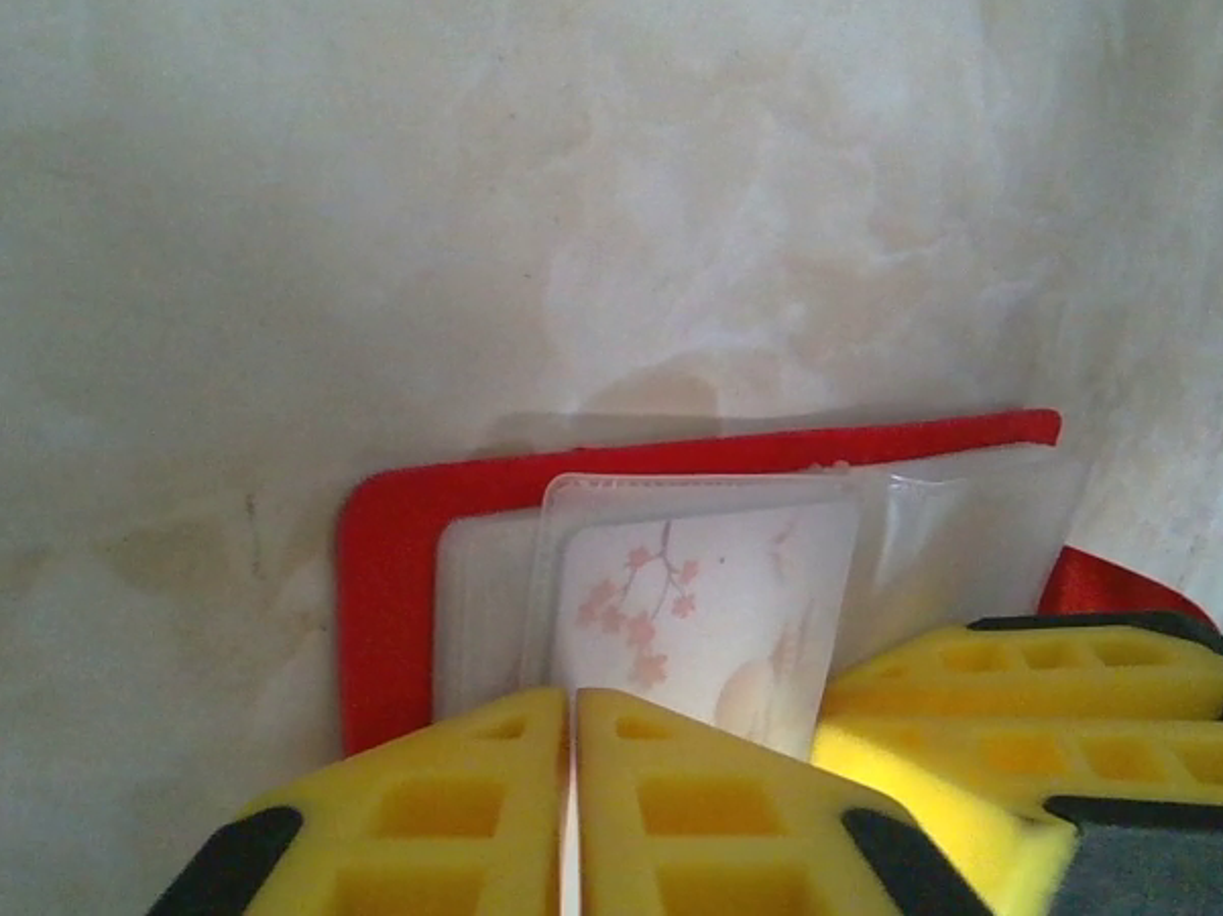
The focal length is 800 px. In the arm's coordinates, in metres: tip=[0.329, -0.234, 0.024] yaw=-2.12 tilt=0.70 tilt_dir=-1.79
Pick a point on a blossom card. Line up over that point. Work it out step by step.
Blossom card: pixel (701, 601)
Going straight down, the gripper lands at: (521, 689)
Offset right in the image: about 0.023 m
Offset up in the image: about 0.009 m
Image right, in the arm's axes = (cos(yaw), sin(yaw)) = (cos(-2.12), sin(-2.12)) = (-0.522, -0.853)
Image up, in the arm's axes = (-sin(yaw), cos(yaw)) = (0.853, -0.522)
Move = offset right * image right + offset up * image up = 0.023 * (-0.522, -0.853) + 0.009 * (0.853, -0.522) = (-0.004, -0.024) m
New position = tip + move = (0.329, -0.234) + (-0.004, -0.024) = (0.325, -0.258) m
Distance to move = sqrt((-0.004)^2 + (-0.024)^2) = 0.024 m
Already lined up (within 0.02 m)? 0.024 >= 0.02, so no
